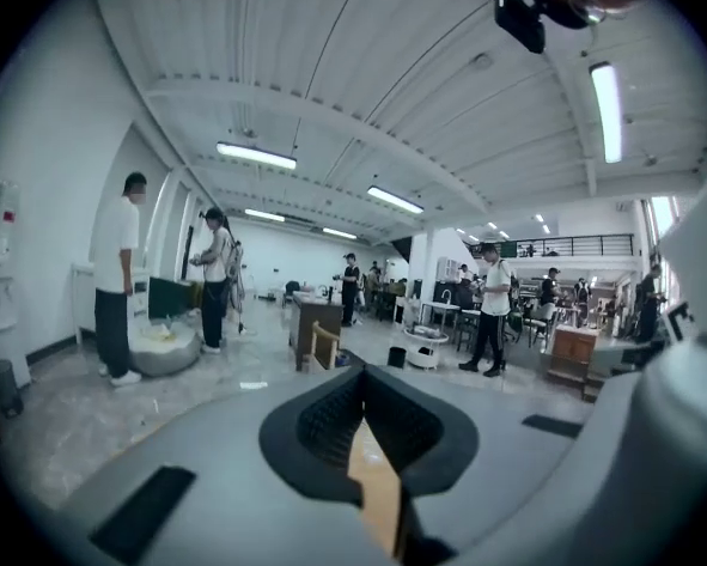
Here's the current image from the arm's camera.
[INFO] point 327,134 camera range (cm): 198.5
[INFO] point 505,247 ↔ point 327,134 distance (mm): 6280
